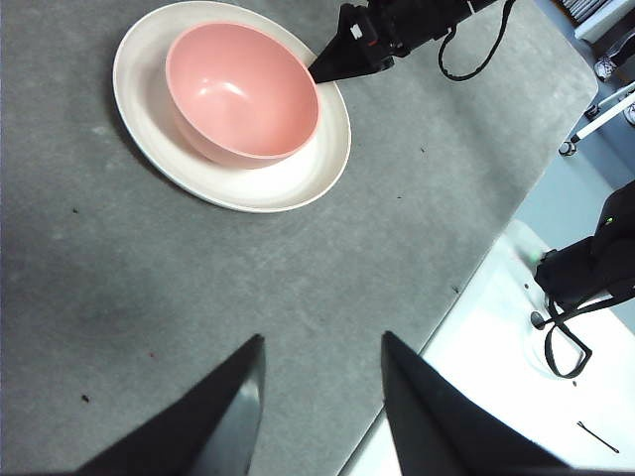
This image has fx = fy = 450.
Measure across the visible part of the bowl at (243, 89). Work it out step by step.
True size ~ 12.1 cm
Edges: (227, 22), (259, 167)
Size in pixels = sqrt((259 - 227)**2 + (167 - 22)**2) = 148 px
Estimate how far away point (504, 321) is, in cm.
45.9
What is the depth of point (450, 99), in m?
0.573
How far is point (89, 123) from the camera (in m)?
0.338
